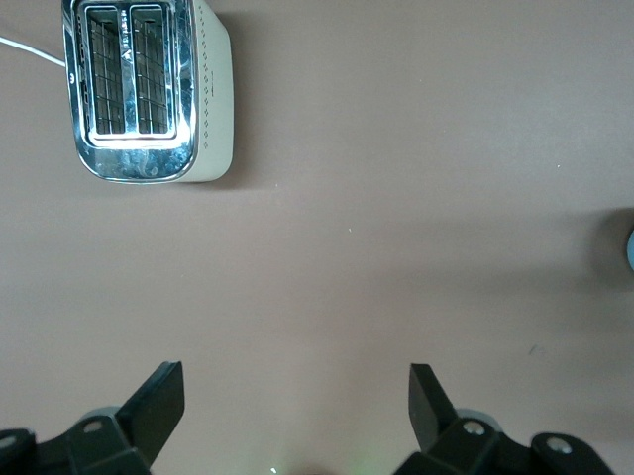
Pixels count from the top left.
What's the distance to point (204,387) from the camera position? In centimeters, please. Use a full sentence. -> Along the camera's viewing axis, point (204,387) is 68.7 centimeters out.
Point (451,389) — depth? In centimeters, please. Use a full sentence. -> Point (451,389) sits 66.3 centimeters from the camera.
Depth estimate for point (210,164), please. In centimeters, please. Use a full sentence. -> Point (210,164) has a depth from the camera of 51.7 centimeters.
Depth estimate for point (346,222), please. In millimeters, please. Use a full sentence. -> The camera is separated from point (346,222) by 628 millimeters.
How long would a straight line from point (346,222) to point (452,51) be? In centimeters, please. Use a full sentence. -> The estimated distance from point (452,51) to point (346,222) is 30.6 centimeters.
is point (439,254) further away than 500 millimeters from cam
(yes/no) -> Yes
